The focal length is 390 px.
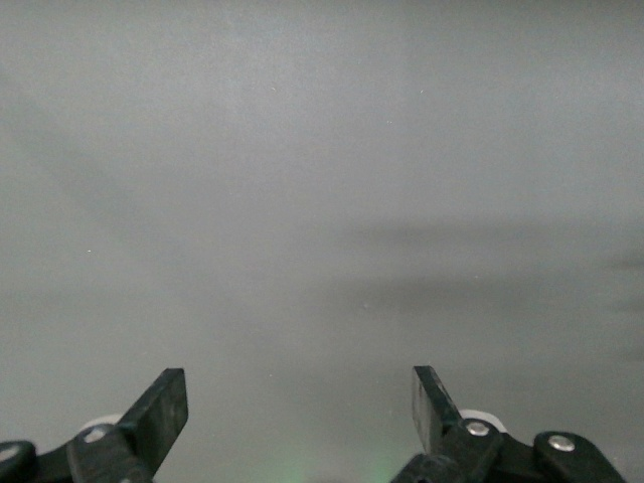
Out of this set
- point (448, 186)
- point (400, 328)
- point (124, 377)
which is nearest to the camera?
point (448, 186)

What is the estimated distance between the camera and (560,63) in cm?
45.7

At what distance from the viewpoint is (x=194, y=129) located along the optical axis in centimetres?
49.1

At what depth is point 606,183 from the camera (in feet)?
1.62

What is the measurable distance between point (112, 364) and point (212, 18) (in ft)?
1.66

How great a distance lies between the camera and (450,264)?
53.0 cm

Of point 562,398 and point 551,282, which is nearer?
point 551,282

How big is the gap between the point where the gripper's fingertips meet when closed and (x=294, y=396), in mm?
467

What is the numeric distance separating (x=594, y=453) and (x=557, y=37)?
1.654ft

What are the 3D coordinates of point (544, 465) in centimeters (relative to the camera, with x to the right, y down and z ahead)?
(5.3, 5.3, 9.3)

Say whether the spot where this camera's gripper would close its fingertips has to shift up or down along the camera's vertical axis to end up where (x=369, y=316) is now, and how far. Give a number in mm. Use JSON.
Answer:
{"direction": "down", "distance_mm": 38}

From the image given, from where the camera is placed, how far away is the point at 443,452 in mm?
97

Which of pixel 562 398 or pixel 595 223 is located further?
pixel 562 398

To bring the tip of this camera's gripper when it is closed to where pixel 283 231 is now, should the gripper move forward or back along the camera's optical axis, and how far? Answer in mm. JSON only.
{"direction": "forward", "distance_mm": 361}

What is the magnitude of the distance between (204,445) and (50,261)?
1.205 ft

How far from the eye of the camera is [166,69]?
47.2 centimetres

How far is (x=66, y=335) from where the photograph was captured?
1.898 ft

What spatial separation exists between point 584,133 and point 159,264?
579mm

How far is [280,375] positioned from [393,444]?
0.21 metres

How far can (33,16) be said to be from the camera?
0.46 meters

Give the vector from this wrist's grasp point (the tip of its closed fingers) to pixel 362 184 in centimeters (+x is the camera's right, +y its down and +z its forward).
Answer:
(5.9, -14.1, 34.0)

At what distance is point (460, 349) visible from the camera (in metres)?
0.57

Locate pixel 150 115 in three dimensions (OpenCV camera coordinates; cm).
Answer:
(-22.0, -16.4, 48.7)

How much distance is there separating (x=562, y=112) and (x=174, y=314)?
0.58 m

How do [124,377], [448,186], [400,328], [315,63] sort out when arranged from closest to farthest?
[315,63] < [448,186] < [400,328] < [124,377]

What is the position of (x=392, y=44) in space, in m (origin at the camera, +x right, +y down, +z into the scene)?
(0.080, -0.237, 0.457)
